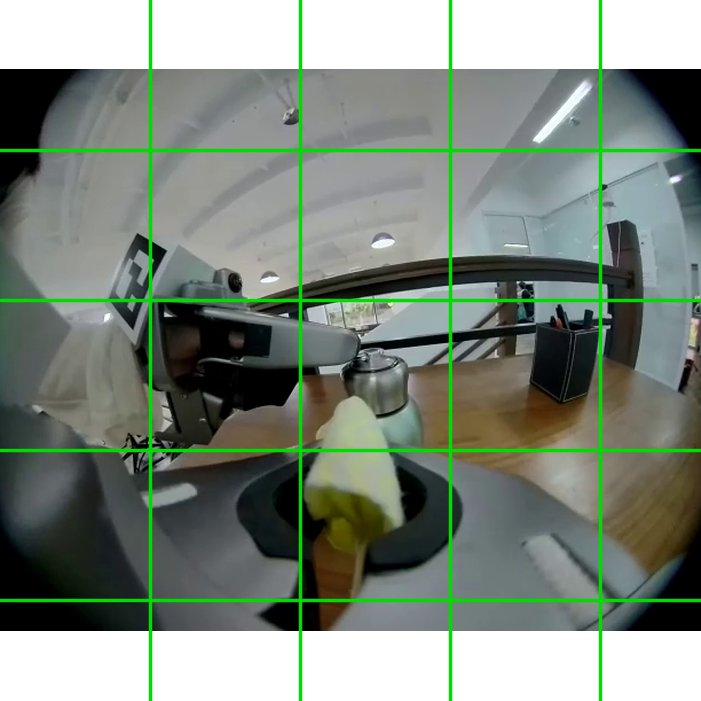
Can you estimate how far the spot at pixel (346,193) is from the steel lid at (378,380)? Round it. approximately 16 ft
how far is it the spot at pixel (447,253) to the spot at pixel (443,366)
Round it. approximately 14 ft
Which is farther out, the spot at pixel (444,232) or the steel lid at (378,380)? the spot at pixel (444,232)
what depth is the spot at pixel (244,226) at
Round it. approximately 12 ft
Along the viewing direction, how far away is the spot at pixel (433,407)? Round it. approximately 1 ft
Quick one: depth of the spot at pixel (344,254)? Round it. approximately 21 ft
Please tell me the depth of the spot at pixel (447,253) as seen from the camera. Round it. approximately 11 ft
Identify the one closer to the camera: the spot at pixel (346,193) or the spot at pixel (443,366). the spot at pixel (443,366)
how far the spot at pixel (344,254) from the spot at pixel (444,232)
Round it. approximately 14 ft
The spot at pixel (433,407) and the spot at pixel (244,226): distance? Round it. approximately 19 ft
